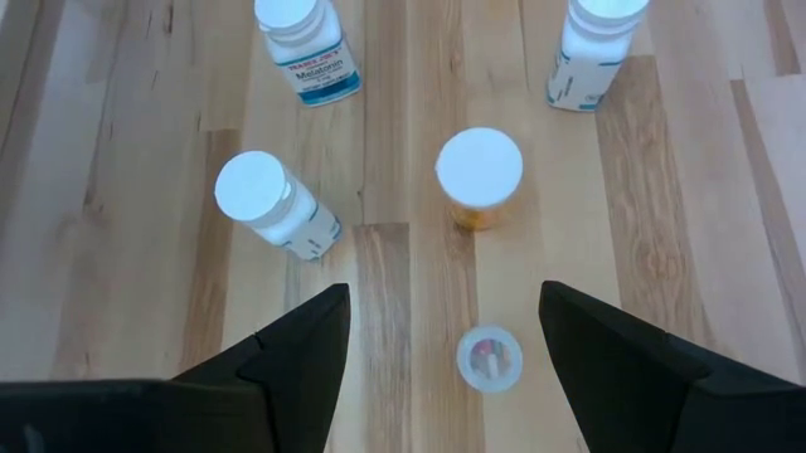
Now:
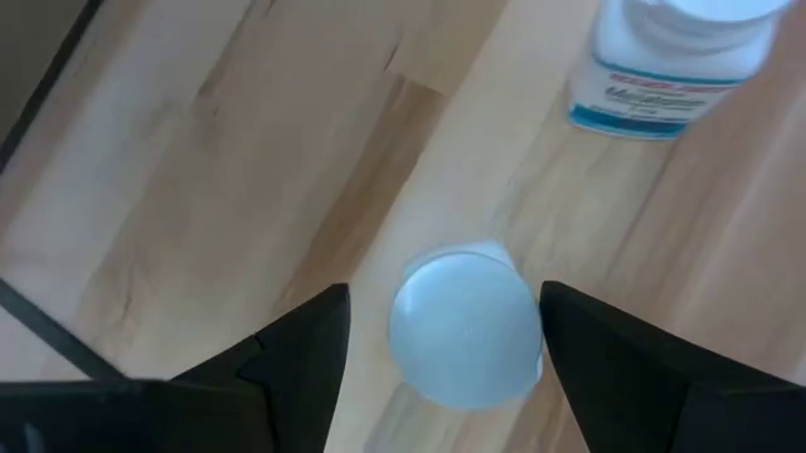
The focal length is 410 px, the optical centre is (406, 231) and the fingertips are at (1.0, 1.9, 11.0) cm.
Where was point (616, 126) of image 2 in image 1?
[326, 95]
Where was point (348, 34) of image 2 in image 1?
[167, 124]
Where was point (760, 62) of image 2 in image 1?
[338, 28]
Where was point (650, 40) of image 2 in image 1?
[285, 44]
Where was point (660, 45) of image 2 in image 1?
[291, 44]
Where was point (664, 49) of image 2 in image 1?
[295, 45]
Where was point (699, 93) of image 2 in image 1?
[332, 57]
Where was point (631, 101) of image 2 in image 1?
[312, 76]
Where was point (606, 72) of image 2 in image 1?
[286, 67]
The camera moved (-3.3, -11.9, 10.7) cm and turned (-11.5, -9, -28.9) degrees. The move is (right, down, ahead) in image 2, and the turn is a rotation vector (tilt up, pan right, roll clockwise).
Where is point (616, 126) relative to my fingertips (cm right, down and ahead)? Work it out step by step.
Same point in image 1: (326, 95)
Lens distortion: small
Corrected for the turn = (326, 95) rotated by (11.5, 9, 28.9) degrees = (488, -8)
Disparity in y = -8 − 126 = -134 px
Pixels from centre = -8 − 231 = -239 px
Depth = (focal length × move down − pixels from centre × move ahead) / disparity = (410 × (-11.9) − (-239) × 10.7) / (-134) = (-4879 − (-2557.3)) / (-134) = -2321.7 / (-134) = 17.3 cm
Right of the camera = (x − centre x) × depth / focal length = (616 − 406) × 17.3 / 410 = 8.9 cm
Down from the camera = (y − centre y) × depth / focal length = (126 − 231) × 17.3 / 410 = -4.4 cm
Offset = (right, down, depth) − fingertips = (8.9, -4.4, 17.3) − (1.0, 1.9, 11.0) = (7.9, -6.3, 6.3) cm
Between the fingers? no
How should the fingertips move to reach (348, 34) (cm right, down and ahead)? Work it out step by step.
Same point in image 1: (167, 124)
Lens distortion: small
Corrected for the turn = (167, 124) rotated by (11.5, 9, 28.9) degrees = (328, -50)
Disparity in y = -50 − 34 = -84 px
Pixels from centre = -50 − 231 = -281 px
Depth = (focal length × move down − pixels from centre × move ahead) / disparity = (410 × (-11.9) − (-281) × 10.7) / (-84) = (-4879 − (-3006.7)) / (-84) = -1872.3 / (-84) = 22.3 cm
Right of the camera = (x − centre x) × depth / focal length = (348 − 406) × 22.3 / 410 = -3.2 cm
Down from the camera = (y − centre y) × depth / focal length = (34 − 231) × 22.3 / 410 = -10.7 cm
Offset = (right, down, depth) − fingertips = (-3.2, -10.7, 22.3) − (1.0, 1.9, 11.0) = (-4.2, -12.6, 11.3) cm
Between the fingers? no
